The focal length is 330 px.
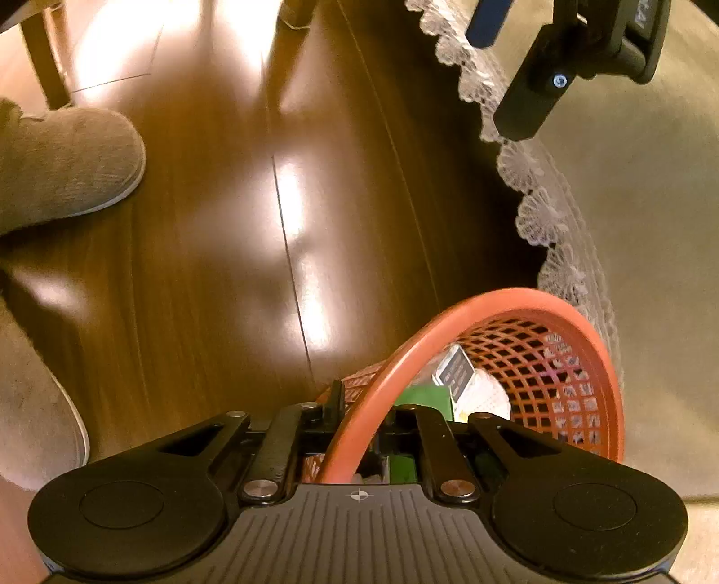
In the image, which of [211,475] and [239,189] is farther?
[239,189]

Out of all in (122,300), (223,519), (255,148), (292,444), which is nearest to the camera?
(223,519)

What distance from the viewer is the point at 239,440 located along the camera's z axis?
77mm

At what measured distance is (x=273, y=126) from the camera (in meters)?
0.303

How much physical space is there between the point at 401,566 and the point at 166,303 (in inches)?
10.63

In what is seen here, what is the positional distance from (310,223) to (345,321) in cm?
9.8

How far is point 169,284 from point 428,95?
36.6cm

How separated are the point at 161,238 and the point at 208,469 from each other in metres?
0.259

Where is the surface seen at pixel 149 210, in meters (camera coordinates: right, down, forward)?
(-0.193, -0.093, 0.248)

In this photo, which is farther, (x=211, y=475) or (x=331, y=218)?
(x=331, y=218)

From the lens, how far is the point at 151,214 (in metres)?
0.248

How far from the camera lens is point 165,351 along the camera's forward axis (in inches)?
9.37

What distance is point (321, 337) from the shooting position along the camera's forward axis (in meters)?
0.290

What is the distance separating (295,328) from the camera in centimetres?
28.4

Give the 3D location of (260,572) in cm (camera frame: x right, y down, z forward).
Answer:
(-1.4, 3.7, 3.5)

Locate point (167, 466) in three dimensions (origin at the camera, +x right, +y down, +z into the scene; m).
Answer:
(-0.040, 0.032, 0.055)

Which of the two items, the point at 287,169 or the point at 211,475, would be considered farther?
the point at 287,169

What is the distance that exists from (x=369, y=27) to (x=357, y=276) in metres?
0.380

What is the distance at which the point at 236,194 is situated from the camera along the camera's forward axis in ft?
0.920

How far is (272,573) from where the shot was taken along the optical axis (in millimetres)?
35

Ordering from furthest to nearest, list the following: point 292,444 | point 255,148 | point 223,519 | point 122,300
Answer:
point 255,148
point 122,300
point 292,444
point 223,519

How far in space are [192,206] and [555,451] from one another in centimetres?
31.1

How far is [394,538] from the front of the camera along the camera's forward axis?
4.3 centimetres
